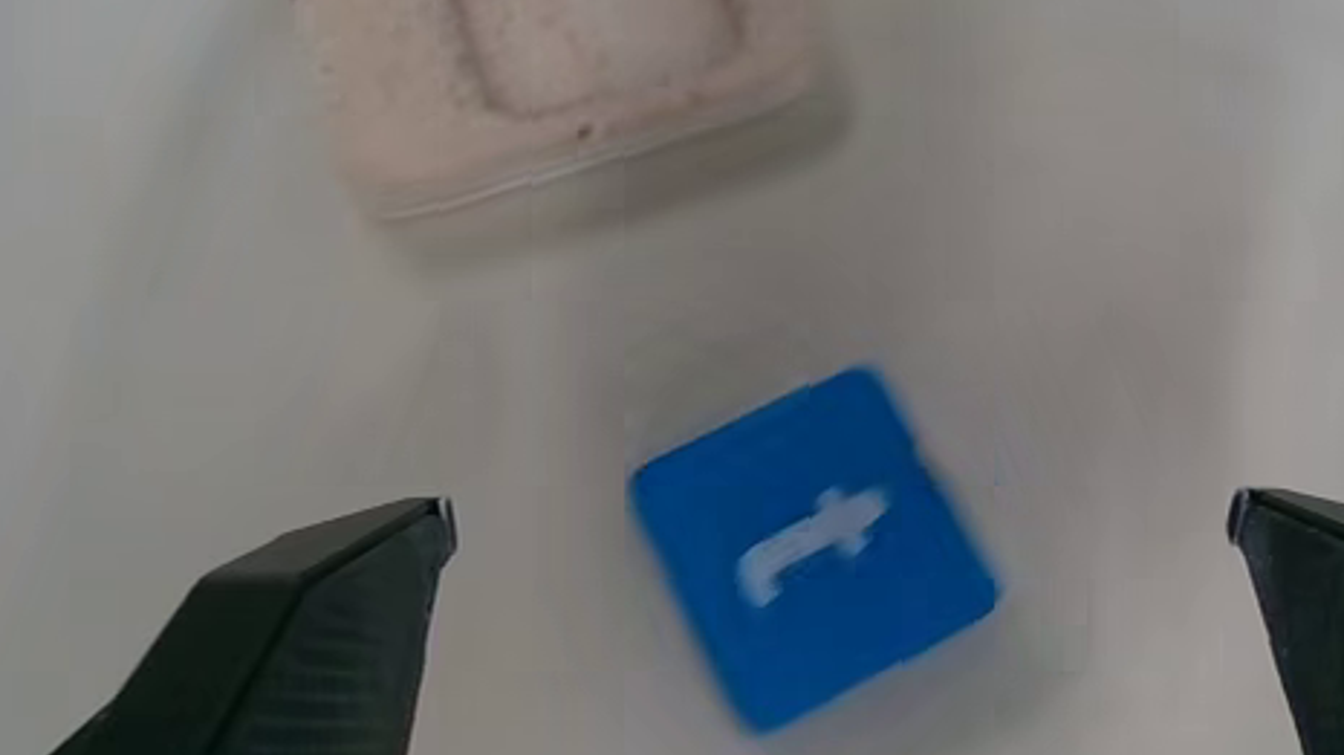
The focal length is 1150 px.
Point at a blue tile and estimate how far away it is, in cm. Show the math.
Pixel: (819, 556)
Edges: (743, 417), (878, 673)
Size in pixels = √((878 - 743)² + (673 - 417)²) = 289 px
Real size ≈ 3.1 cm
Distance from the camera = focal length · real size / size in pixels = 1150 · 3.1 / 289 = 12.3 cm
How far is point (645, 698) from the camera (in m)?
0.12
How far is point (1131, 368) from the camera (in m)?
0.14
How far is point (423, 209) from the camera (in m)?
0.14
